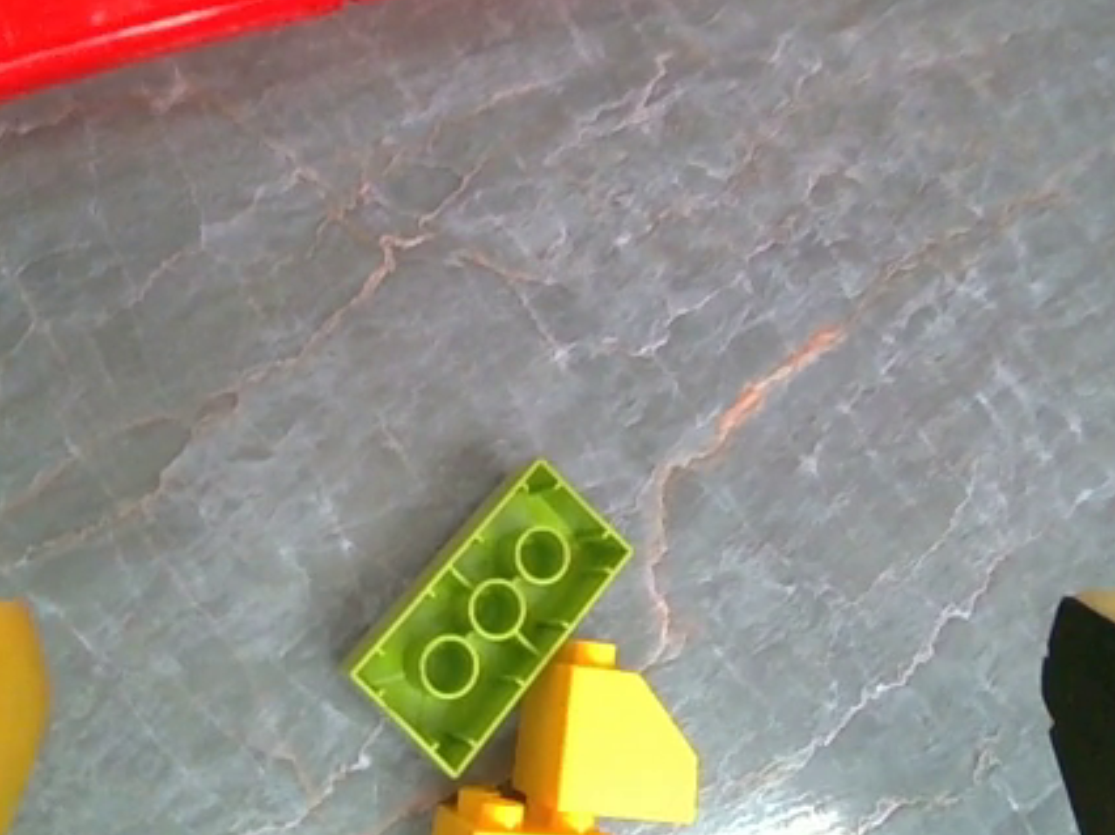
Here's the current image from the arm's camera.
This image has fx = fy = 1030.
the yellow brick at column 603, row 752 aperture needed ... 3.7 centimetres
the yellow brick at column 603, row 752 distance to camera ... 21.6 centimetres
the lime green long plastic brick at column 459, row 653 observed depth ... 22.6 centimetres
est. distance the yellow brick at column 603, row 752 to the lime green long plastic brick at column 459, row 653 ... 3.7 centimetres
